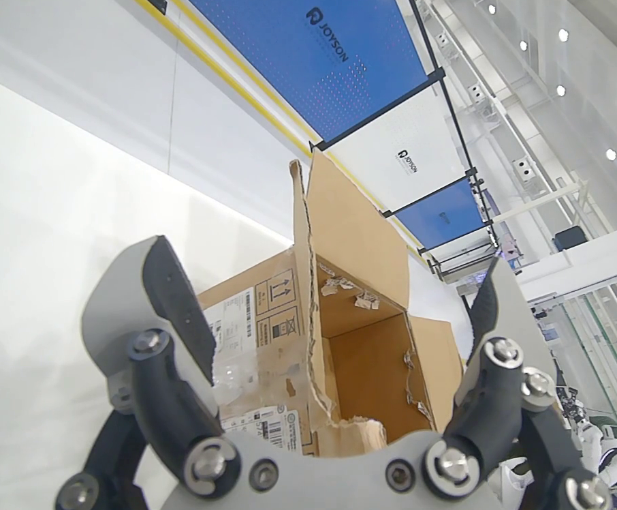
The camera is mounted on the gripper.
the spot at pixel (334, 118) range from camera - 8.0 ft
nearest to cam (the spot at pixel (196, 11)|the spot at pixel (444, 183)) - the spot at pixel (196, 11)
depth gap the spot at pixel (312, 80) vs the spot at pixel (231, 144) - 1.3 ft
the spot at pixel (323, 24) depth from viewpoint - 6.0 ft
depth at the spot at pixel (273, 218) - 5.8 ft
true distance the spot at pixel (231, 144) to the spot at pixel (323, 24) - 3.0 ft
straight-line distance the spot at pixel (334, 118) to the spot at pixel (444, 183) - 5.1 ft
